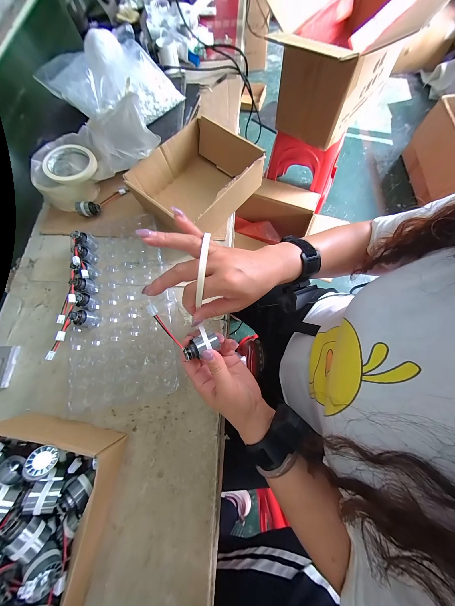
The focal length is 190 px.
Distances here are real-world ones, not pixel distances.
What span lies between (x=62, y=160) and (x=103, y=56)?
203 millimetres

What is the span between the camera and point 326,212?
4.062 feet

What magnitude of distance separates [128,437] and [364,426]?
321mm

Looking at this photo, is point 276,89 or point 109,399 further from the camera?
point 276,89

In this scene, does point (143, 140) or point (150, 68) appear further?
point (150, 68)

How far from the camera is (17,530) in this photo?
0.683 ft

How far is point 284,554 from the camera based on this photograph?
1.312ft

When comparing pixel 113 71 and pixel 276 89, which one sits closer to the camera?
pixel 113 71

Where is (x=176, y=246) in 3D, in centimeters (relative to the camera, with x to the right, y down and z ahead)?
(-5.2, -5.7, 19.7)

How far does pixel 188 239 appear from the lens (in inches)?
7.72

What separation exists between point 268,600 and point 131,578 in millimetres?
376

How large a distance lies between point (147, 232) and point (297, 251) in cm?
18.1

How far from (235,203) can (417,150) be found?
141.2 centimetres

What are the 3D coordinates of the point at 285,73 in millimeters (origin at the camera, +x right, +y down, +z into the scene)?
(204, -811, 684)

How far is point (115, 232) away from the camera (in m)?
0.41

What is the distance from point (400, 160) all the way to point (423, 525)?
1843 millimetres

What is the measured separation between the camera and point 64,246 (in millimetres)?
417

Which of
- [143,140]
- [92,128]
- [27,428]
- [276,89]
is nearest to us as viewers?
[27,428]

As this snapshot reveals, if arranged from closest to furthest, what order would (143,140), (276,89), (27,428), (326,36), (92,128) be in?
(27,428)
(143,140)
(92,128)
(326,36)
(276,89)

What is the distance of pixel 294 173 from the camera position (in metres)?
1.29

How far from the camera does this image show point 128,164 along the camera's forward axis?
36.7cm

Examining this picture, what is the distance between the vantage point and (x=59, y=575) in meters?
0.21

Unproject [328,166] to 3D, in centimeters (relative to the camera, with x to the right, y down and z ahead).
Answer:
(49.0, -66.5, 94.4)
